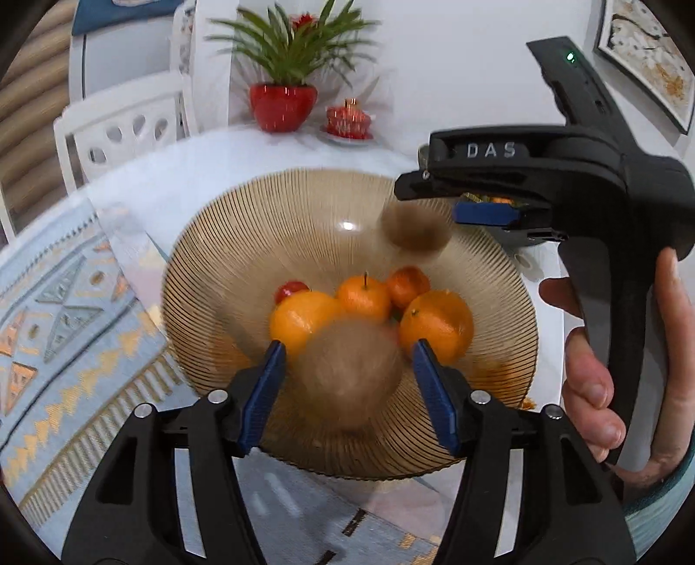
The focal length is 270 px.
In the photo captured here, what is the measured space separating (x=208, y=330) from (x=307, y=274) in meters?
0.110

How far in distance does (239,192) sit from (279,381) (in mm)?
171

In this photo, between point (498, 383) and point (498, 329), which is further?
point (498, 329)

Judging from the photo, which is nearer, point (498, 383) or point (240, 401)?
point (240, 401)

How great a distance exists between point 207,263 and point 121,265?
11.7cm

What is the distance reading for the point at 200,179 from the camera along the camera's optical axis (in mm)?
343

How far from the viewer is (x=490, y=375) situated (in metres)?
0.164

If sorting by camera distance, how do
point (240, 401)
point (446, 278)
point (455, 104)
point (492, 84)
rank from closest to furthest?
point (240, 401)
point (446, 278)
point (492, 84)
point (455, 104)

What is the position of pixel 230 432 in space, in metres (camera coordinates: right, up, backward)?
(-0.032, -0.042, -0.060)

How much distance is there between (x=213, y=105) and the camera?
526 mm

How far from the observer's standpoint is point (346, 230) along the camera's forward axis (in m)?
0.273

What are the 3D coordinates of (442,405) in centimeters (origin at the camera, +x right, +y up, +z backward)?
(3.0, -4.0, -7.4)

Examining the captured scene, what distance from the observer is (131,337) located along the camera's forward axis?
15.3 cm

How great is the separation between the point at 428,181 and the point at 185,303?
15.8cm

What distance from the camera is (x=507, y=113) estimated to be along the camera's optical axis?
37.6 cm

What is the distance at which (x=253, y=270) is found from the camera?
22.0 centimetres

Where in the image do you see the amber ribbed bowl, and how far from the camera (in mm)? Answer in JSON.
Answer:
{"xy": [209, 278], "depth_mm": 178}

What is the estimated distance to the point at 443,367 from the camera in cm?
9.1
